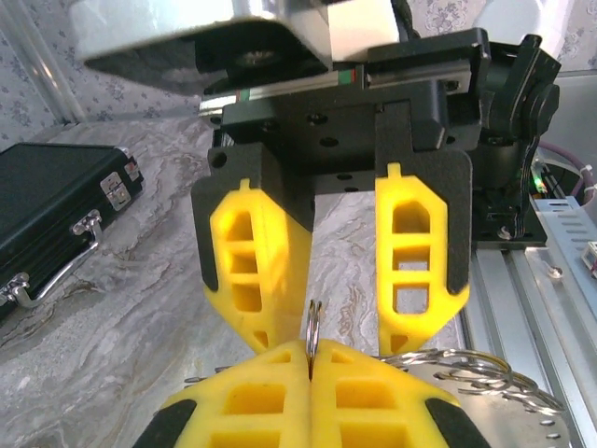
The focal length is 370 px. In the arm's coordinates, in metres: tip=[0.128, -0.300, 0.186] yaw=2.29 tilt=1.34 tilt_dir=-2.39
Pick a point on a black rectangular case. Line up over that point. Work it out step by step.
Black rectangular case: pixel (62, 191)
Where the gripper would land: below the image
Gap right in the image: about -0.269 m
Gap up in the image: about 0.265 m
Image right, in the arm's axes = (cos(yaw), sin(yaw)) = (cos(2.29), sin(2.29)) = (-0.659, 0.752)
Image up, in the arm's axes = (-sin(yaw), cos(yaw)) = (-0.752, -0.659)
Move = gap right * image right + gap up * image up = -0.269 * (-0.659, 0.752) + 0.265 * (-0.752, -0.659) = (-0.022, -0.377) m
Goal = tip + move = (0.128, -0.300) + (-0.022, -0.377) = (0.106, -0.677) m
Distance to move = sqrt((-0.022)^2 + (-0.377)^2) = 0.378 m
Already lined up (within 0.02 m)? 0.378 >= 0.02, so no
